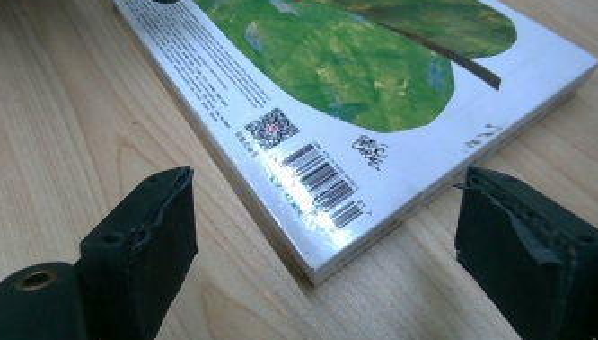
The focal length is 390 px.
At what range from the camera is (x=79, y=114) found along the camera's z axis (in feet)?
0.55

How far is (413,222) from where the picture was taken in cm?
13.2

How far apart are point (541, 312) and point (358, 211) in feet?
0.19

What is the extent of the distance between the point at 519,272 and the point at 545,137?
0.09 metres

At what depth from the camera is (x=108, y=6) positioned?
0.20 m

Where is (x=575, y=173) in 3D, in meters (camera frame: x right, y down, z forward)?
(0.096, 0.001, 0.136)

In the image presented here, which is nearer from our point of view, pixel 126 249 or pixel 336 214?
pixel 126 249

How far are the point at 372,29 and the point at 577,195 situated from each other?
95 millimetres

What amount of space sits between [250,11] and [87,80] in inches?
3.21

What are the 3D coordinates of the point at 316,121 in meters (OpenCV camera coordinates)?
(0.006, -0.017, 0.138)

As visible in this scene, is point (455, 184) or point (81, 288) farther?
point (455, 184)

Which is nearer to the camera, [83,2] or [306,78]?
[306,78]

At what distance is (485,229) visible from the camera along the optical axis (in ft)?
0.27

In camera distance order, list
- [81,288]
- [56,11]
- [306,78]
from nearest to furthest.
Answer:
[81,288], [306,78], [56,11]

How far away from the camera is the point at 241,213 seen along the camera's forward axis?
0.454ft

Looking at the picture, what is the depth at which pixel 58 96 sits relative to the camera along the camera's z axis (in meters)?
0.17

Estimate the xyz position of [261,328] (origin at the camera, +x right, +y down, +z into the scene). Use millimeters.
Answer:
(-12, 48, 119)

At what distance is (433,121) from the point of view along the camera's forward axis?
0.437 ft

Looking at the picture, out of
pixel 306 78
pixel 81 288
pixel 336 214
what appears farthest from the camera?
pixel 306 78

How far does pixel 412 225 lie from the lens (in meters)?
0.13

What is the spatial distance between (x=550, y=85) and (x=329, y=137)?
80 millimetres

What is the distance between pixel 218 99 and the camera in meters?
0.15

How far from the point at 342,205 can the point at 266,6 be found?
10.1 cm
